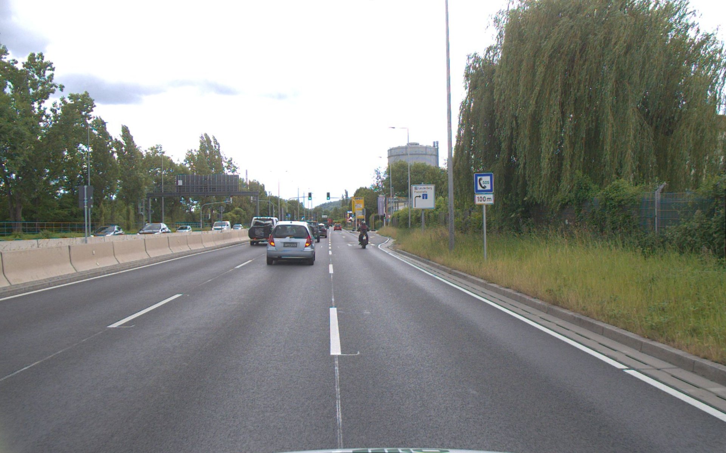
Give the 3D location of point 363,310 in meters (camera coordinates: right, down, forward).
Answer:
(-0.09, 1.52, 11.05)

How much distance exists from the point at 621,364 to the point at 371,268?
579 inches

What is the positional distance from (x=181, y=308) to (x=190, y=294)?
219cm

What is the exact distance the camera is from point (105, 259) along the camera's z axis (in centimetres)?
1946

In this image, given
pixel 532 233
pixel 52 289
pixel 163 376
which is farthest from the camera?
pixel 532 233

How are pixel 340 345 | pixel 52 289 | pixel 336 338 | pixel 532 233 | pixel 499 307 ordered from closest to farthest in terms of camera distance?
pixel 340 345 < pixel 336 338 < pixel 499 307 < pixel 52 289 < pixel 532 233

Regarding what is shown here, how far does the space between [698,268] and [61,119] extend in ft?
225

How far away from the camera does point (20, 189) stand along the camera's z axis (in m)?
62.4

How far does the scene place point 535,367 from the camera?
22.1 feet

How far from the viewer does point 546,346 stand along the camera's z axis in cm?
778

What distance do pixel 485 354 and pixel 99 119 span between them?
67.1 meters

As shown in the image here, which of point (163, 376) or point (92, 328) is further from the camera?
point (92, 328)

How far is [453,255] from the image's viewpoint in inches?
879

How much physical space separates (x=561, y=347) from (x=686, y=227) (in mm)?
8529

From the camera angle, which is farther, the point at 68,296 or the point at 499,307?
the point at 68,296

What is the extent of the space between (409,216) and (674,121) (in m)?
41.2

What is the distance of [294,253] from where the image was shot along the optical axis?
21.7 metres

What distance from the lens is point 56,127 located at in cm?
6322

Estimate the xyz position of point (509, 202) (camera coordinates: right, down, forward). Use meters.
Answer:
(6.89, -0.95, 29.88)

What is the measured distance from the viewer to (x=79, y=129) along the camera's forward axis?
6135 cm

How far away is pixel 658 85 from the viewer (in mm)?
24300

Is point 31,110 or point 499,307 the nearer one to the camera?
point 499,307

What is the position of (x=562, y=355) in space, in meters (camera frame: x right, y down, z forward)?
(2.33, 1.52, 7.33)
